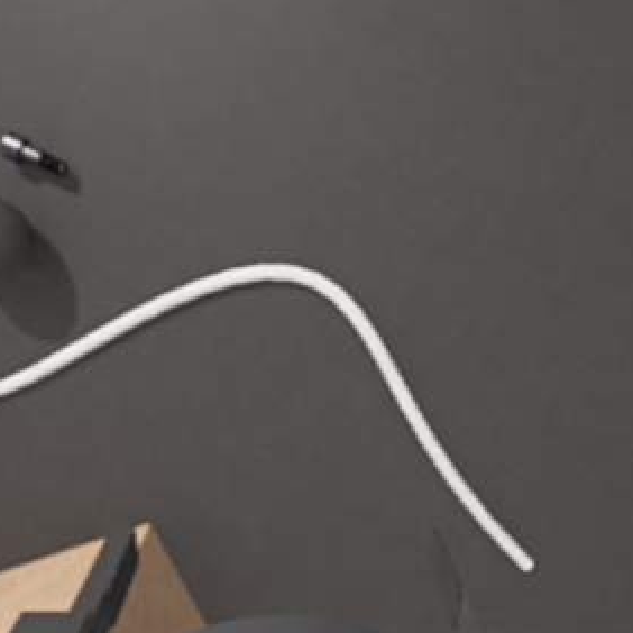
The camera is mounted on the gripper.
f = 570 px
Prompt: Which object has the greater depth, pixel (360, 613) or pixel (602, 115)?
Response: pixel (360, 613)

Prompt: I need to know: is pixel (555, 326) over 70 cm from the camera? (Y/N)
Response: N

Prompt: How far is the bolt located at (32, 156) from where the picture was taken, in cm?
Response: 27.1

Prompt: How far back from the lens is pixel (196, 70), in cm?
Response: 27.5

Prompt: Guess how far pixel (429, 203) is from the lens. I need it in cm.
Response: 28.8

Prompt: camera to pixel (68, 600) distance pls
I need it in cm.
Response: 26.8

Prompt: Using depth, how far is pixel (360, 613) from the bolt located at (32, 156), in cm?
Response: 31.1

